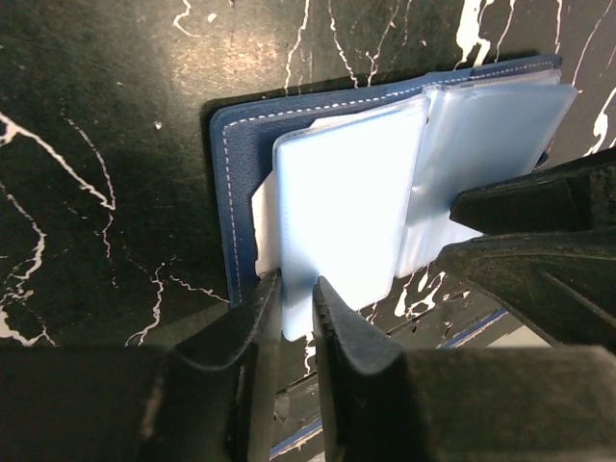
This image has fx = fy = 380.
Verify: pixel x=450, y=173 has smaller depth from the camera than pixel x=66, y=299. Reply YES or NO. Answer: NO
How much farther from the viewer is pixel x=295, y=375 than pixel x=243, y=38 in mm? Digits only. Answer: 116
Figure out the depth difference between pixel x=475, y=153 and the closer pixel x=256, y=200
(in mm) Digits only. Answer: 40
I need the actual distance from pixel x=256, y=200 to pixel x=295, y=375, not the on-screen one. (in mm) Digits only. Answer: 127
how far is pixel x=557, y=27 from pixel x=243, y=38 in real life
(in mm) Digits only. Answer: 143
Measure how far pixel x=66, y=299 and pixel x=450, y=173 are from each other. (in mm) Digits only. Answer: 152
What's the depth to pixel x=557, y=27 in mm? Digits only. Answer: 158
